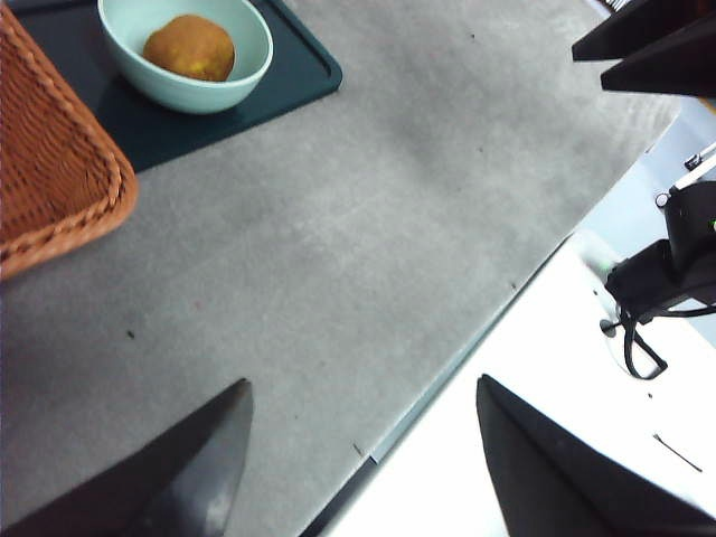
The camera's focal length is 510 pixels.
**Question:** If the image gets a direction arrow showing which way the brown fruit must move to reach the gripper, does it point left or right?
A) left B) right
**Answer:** B)

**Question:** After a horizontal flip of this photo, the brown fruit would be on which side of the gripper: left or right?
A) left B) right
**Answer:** B)

